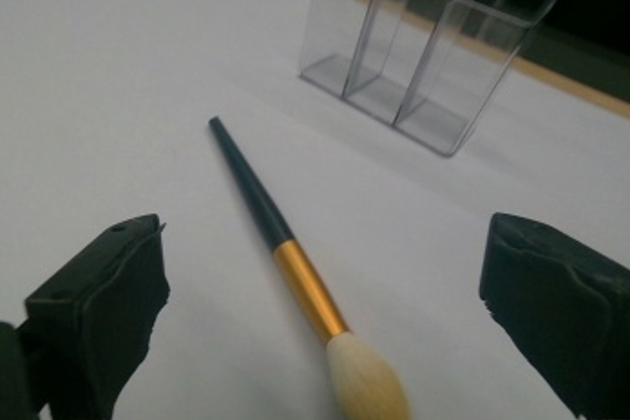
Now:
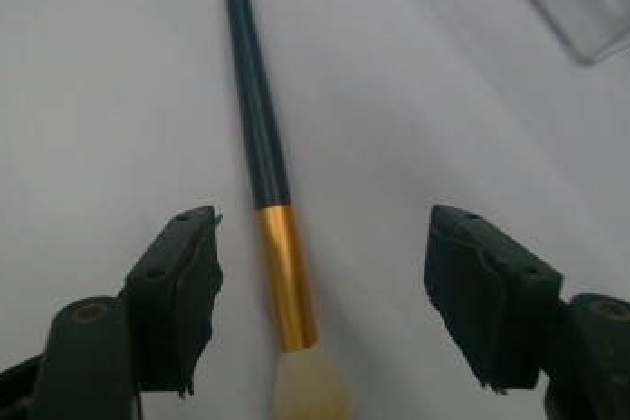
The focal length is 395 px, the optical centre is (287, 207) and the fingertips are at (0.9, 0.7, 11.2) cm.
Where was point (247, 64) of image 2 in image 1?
[243, 171]
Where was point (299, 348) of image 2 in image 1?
[340, 332]
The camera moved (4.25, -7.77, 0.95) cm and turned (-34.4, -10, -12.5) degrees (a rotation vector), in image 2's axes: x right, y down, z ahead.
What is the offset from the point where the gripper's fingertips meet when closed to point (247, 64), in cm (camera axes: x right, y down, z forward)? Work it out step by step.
Same point in image 1: (243, 171)
Lens distortion: small
Without the rotation = (243, 171) rotated by (34.4, 10, 12.5) degrees = (355, -122)
Disparity in y = -122 - 64 = -186 px
Pixels from centre = -122 - 207 = -329 px
Depth = (focal length * move down - pixels from centre * move ahead) / disparity = (395 * (-7.77) - (-329) * 0.95) / (-186) = (-3069.15 - (-312.55)) / (-186) = -2756.6 / (-186) = 14.8 cm
Right of the camera = (x - centre x) * depth / focal length = (247 - 287) * 14.8 / 395 = -1.5 cm
Down from the camera = (y - centre y) * depth / focal length = (64 - 207) * 14.8 / 395 = -5.4 cm
Offset = (right, down, depth) - fingertips = (-1.5, -5.4, 14.8) - (0.9, 0.7, 11.2) = (-2.4, -6.1, 3.6) cm
Would closing now pinch that exact spot? no
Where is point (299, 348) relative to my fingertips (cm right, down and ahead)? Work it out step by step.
Same point in image 1: (340, 332)
Lens distortion: small
Without the rotation = (340, 332) rotated by (34.4, 10, 12.5) degrees = (410, 106)
Disparity in y = 106 - 348 = -242 px
Pixels from centre = 106 - 207 = -101 px
Depth = (focal length * move down - pixels from centre * move ahead) / disparity = (395 * (-7.77) - (-101) * 0.95) / (-242) = (-3069.15 - (-95.95)) / (-242) = -2973.2 / (-242) = 12.3 cm
Right of the camera = (x - centre x) * depth / focal length = (299 - 287) * 12.3 / 395 = 0.4 cm
Down from the camera = (y - centre y) * depth / focal length = (348 - 207) * 12.3 / 395 = 4.4 cm
Offset = (right, down, depth) - fingertips = (0.4, 4.4, 12.3) - (0.9, 0.7, 11.2) = (-0.5, 3.7, 1.1) cm
Would closing now pinch that exact spot? no
